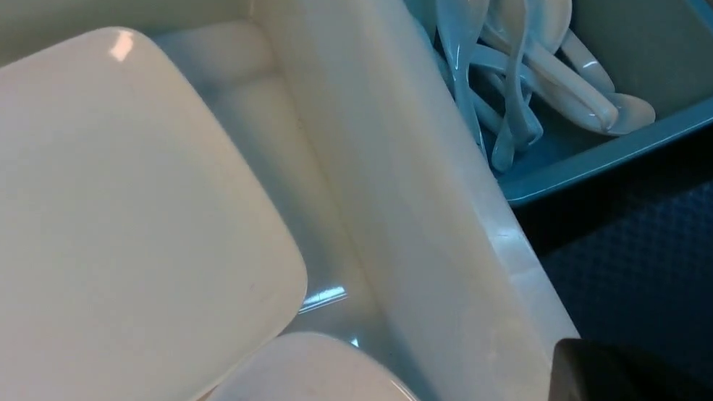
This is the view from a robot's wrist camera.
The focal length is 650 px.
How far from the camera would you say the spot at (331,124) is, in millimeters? approximately 385 mm
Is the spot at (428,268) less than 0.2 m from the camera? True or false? false
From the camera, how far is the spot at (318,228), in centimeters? approximately 41.0 cm
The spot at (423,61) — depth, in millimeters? approximately 304 mm
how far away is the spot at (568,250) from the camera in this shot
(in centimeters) approximately 42.1 cm
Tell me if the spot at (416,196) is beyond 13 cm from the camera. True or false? true
